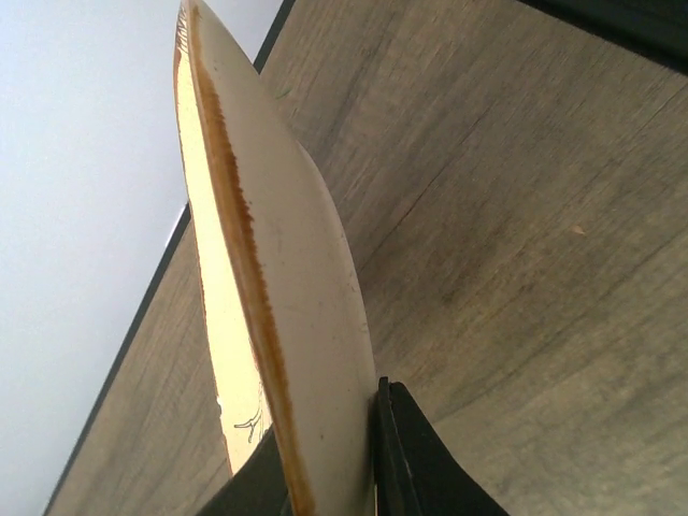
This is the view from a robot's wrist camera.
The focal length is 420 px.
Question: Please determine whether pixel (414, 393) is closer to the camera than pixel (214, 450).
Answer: yes

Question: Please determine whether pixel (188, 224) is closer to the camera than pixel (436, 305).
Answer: no

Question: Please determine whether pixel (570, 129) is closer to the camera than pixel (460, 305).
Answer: yes

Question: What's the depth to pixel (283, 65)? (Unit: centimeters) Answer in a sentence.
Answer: The distance between the lens and pixel (283, 65) is 30.2 centimeters.

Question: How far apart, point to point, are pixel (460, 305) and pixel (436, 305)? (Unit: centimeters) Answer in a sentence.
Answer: The real-world distance between pixel (460, 305) and pixel (436, 305) is approximately 1.3 centimeters.

